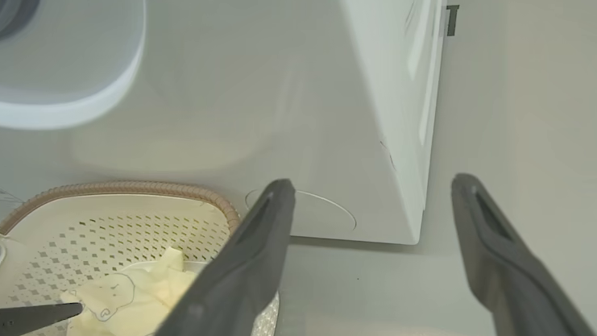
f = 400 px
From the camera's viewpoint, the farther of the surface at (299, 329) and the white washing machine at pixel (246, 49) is the surface at (299, 329).
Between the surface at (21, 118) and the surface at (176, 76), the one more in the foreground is the surface at (176, 76).
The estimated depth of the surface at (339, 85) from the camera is 22 cm.
